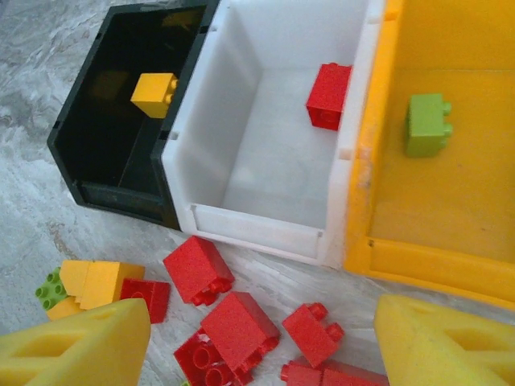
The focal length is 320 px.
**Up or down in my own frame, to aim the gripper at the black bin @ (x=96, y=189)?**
Down.

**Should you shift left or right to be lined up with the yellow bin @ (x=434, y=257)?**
Right.

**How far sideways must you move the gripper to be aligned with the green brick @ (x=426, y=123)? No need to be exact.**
107 mm right.

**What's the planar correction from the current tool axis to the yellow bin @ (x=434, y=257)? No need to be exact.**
92 mm right and 29 mm down.

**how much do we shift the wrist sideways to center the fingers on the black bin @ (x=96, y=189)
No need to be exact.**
138 mm left.

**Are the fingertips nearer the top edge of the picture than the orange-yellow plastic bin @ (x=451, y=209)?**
No.

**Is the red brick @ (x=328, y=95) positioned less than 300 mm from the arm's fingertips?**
Yes.

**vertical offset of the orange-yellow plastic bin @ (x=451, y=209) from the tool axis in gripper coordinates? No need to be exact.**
26 mm down.

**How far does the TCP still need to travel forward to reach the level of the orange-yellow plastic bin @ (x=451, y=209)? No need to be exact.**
~113 mm.

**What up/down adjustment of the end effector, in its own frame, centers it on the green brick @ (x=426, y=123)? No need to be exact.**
27 mm up.

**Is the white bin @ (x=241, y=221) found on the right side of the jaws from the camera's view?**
No.

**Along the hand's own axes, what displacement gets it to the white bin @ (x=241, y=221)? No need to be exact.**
12 mm left, 36 mm down and 114 mm forward.

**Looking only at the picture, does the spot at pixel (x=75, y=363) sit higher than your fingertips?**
No.

